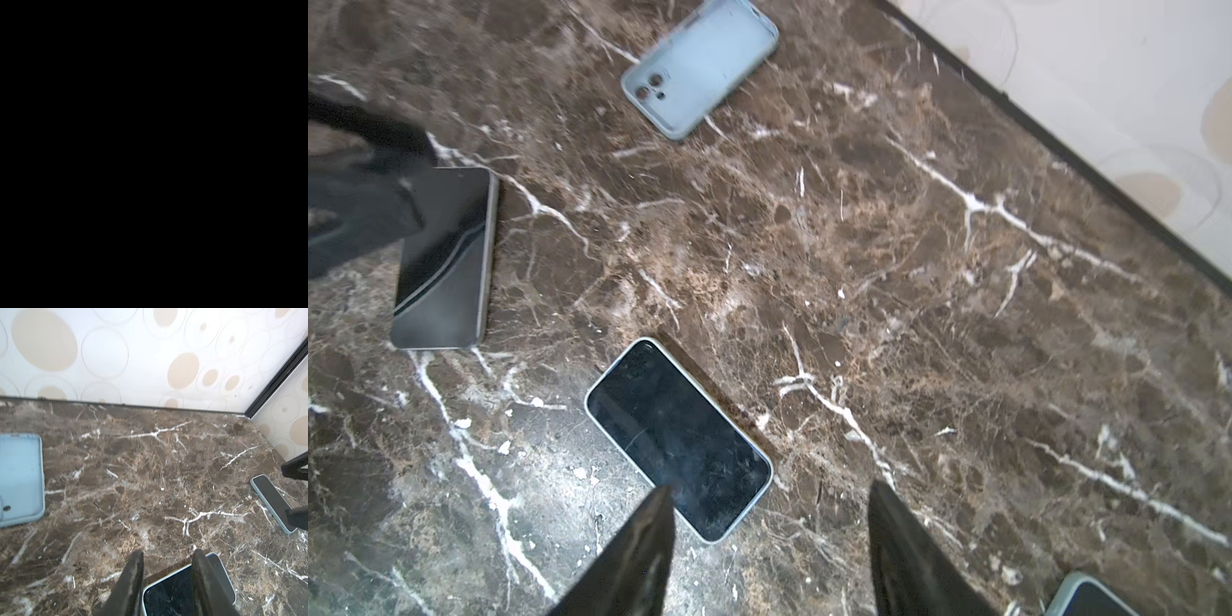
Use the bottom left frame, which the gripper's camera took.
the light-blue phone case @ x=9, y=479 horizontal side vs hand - left
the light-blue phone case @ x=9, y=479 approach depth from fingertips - 0.160 m
